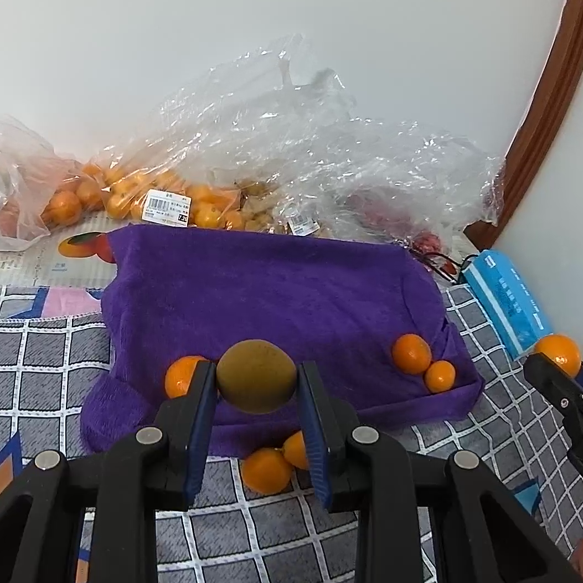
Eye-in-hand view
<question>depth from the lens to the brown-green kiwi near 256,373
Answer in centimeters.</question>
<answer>About 10.7 cm.</answer>
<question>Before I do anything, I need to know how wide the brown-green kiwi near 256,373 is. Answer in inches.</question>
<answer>About 1.1 in.</answer>
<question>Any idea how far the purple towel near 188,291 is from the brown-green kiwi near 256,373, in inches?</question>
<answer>About 8.7 in.</answer>
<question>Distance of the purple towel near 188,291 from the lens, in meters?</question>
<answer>About 0.319 m.</answer>
